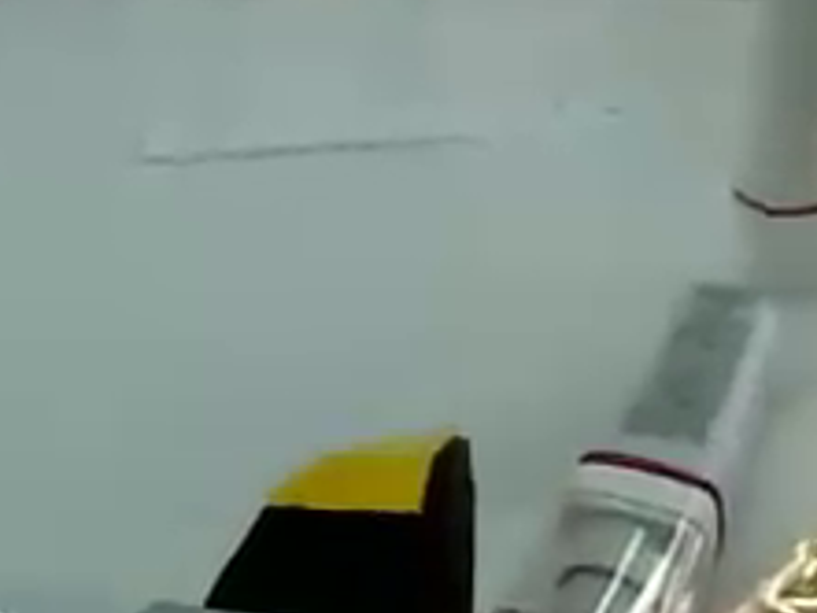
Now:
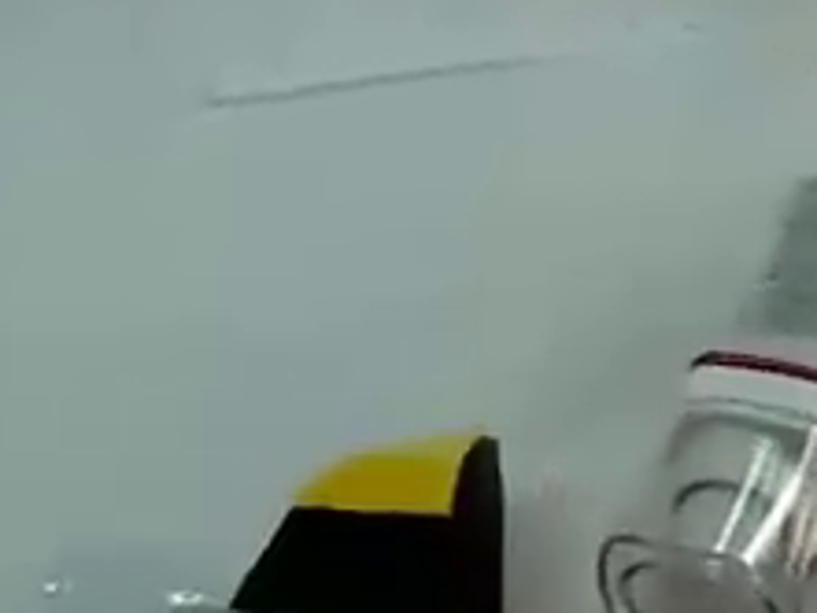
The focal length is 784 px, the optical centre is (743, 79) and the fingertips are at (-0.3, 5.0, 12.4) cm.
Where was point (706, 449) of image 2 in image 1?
[585, 537]
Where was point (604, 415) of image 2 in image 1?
[501, 495]
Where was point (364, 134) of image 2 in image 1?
[296, 211]
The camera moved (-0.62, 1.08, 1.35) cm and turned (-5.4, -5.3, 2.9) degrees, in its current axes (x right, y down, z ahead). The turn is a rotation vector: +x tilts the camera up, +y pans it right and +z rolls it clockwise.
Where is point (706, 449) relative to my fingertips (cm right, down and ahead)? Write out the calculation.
Same point in image 1: (585, 537)
Lens distortion: too large to triangulate
Depth ≈ 10.4 cm
Right of the camera ≈ -0.5 cm
Down from the camera ≈ 5.3 cm
From the fingertips = (right, down, depth) - fingertips = (-0.5, 5.3, 10.4) - (-0.3, 5.0, 12.4) = (-0.2, 0.3, -2.0) cm
Is that point where the fingertips would close? yes
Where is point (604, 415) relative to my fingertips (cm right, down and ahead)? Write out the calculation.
Same point in image 1: (501, 495)
Lens distortion: too large to triangulate
Depth ≈ 13.9 cm
Right of the camera ≈ -2.7 cm
Down from the camera ≈ 6.5 cm
From the fingertips = (right, down, depth) - fingertips = (-2.7, 6.5, 13.9) - (-0.3, 5.0, 12.4) = (-2.4, 1.5, 1.5) cm
Is that point where the fingertips would close? maybe
